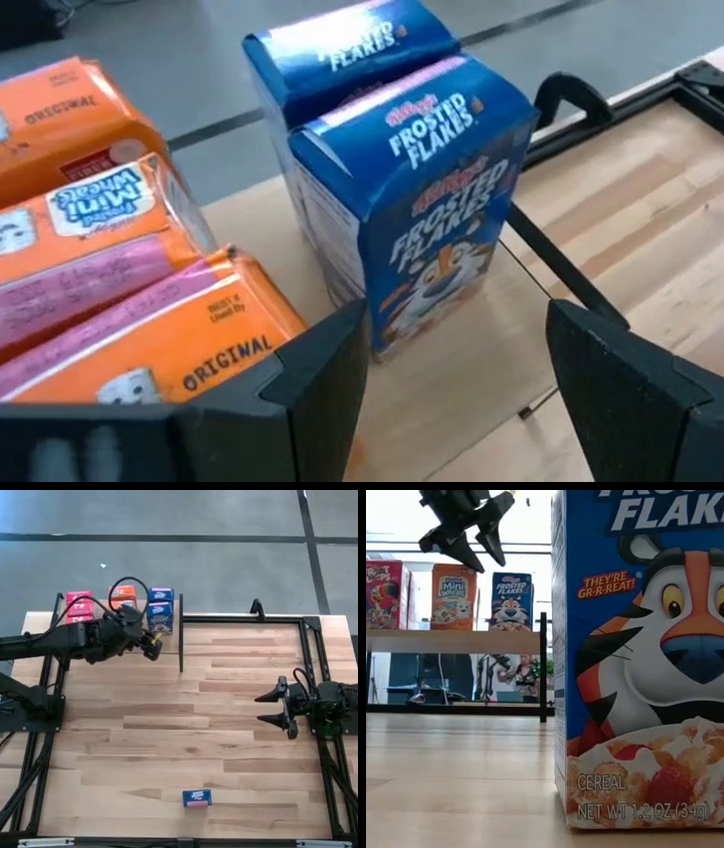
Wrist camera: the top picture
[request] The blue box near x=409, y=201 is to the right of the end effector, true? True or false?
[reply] False.
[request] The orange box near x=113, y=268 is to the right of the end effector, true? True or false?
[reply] False.
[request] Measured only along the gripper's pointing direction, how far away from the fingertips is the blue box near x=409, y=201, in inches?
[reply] Approximately 1.0 in.
